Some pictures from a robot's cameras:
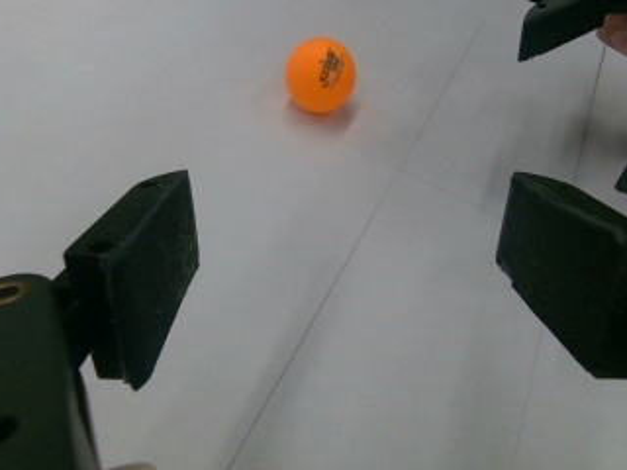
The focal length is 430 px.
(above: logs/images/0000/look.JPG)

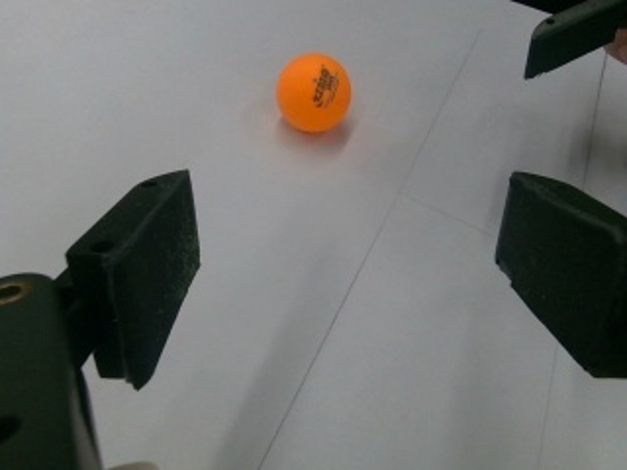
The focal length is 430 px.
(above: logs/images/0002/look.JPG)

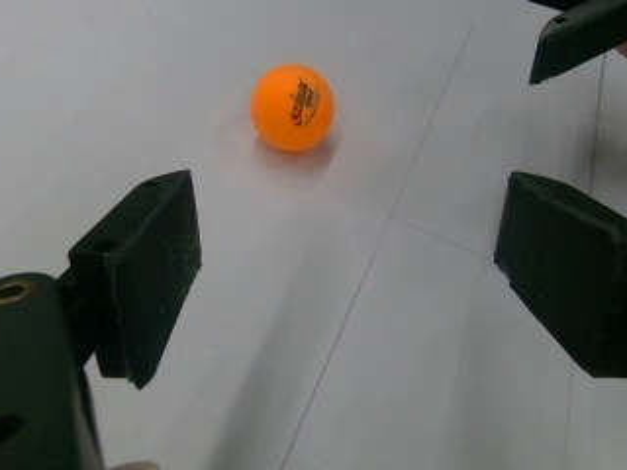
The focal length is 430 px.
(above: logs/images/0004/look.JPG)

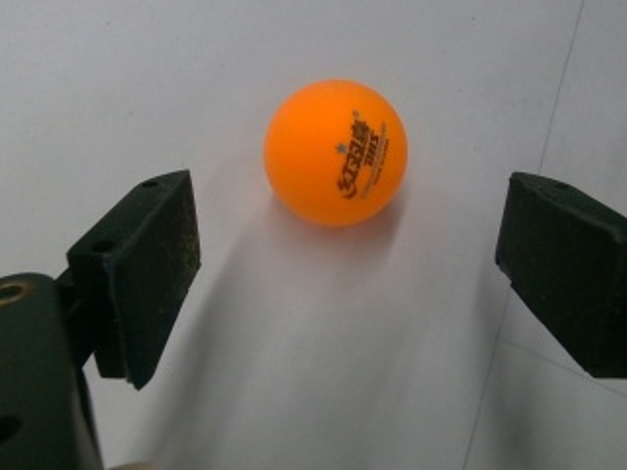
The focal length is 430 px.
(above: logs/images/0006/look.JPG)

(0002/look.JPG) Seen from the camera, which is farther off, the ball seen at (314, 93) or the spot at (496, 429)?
The ball seen at (314, 93).
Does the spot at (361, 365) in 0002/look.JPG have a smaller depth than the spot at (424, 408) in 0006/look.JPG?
No.
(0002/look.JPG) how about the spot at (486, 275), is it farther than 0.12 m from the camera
Yes.
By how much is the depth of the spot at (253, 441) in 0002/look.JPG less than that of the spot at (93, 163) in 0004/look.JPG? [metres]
0.049 m.
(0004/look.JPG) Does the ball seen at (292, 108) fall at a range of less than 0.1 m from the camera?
No.
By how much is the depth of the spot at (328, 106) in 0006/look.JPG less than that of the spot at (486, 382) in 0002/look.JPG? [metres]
0.069 m.
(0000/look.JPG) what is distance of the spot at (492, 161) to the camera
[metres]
0.249 m.
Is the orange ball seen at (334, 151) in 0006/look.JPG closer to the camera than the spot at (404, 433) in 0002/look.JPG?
Yes.
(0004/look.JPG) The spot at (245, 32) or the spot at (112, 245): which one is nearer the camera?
The spot at (112, 245).
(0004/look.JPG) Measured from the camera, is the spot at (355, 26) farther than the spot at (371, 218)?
Yes.
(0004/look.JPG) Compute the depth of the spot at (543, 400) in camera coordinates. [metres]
0.162 m.
